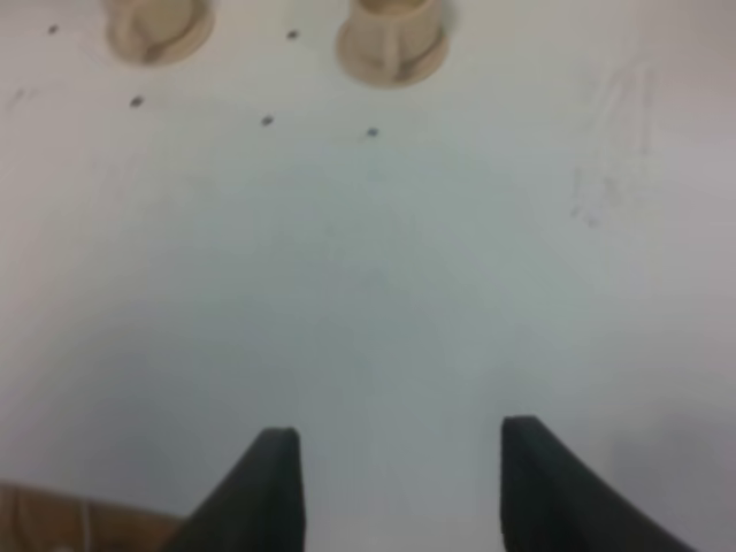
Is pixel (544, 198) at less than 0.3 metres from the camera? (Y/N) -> N
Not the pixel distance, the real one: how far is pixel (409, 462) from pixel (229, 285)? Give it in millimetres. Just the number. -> 141
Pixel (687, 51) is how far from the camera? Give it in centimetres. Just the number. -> 44.8
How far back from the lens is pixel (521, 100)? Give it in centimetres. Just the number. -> 43.8
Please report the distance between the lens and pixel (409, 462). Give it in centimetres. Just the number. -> 33.3
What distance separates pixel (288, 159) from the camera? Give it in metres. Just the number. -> 0.430
